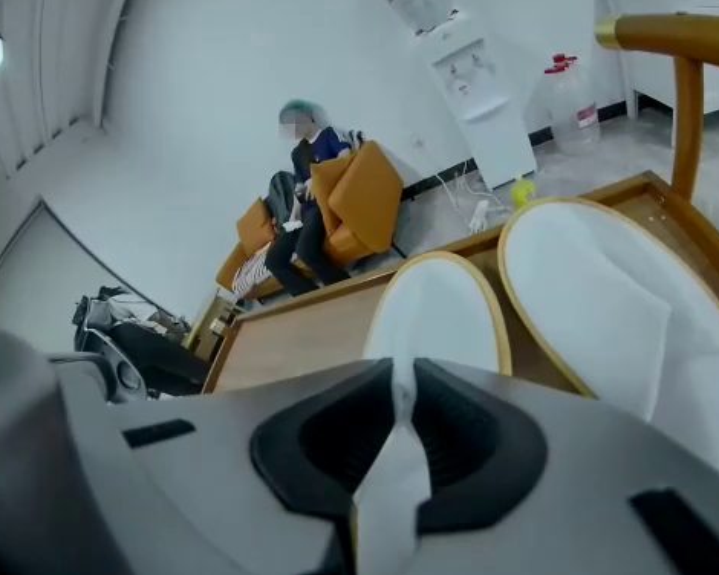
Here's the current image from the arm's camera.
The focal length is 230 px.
> How far is it from the spot at 513,311 over to the held slipper at 436,305? I need it in inches. A rough figure will do. Answer in a sentence.
In the real scene, the spot at 513,311 and the held slipper at 436,305 are separated by 2 in, point to point.
> distance camera the spot at 470,211
I need it in inches. A rough figure will do. Answer in a sentence.
The spot at 470,211 lies at roughly 43 in from the camera.
> What's the as-the-crow-flies distance from the spot at 259,323 to the spot at 216,277? I need it in inches. A rough figure will do. Answer in a sentence.
The actual distance between the spot at 259,323 and the spot at 216,277 is close to 78 in.
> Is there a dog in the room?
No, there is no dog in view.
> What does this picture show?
A gripper pinches something white above a brown, raised-edge surface with white, tan-rimmed oval items, in a room where a person sits on a couch near a white wall.
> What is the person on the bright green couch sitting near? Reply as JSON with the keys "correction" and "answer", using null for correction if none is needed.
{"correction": "The couch is orange-brown, not bright green.", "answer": "a white wall and orange-brown cushions"}
